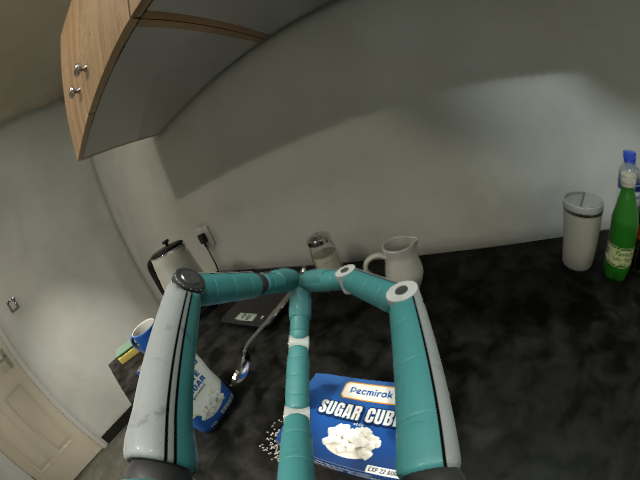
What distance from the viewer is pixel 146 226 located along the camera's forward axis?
3.767ft

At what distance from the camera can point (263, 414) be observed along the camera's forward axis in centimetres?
29.5

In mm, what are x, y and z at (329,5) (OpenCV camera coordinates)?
(20, -505, 355)

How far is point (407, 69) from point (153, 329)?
0.528 meters

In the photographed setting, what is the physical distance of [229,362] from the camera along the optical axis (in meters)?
0.428

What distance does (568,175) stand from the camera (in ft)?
1.008

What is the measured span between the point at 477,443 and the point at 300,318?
0.246m

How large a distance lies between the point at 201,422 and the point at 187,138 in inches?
31.80

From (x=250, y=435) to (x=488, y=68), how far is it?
0.735m

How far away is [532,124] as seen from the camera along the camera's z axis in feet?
1.017

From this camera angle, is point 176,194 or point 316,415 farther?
point 176,194

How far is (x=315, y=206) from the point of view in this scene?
620 millimetres

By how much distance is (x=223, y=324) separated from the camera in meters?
0.570

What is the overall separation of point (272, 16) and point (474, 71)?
0.421 m

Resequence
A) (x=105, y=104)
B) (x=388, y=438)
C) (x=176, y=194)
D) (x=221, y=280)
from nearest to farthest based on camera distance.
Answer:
1. (x=221, y=280)
2. (x=388, y=438)
3. (x=105, y=104)
4. (x=176, y=194)

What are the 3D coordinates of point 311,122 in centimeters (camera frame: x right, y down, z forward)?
(-1.9, -26.9, 51.6)

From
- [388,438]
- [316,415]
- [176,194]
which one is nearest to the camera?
[388,438]

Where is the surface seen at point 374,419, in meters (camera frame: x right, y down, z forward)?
(0.056, 0.184, 0.199)

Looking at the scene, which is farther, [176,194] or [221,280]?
[176,194]

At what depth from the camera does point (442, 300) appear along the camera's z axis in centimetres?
39.1

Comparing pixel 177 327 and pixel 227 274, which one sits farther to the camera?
pixel 227 274

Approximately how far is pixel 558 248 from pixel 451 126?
1.145 ft

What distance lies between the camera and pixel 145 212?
1081 millimetres
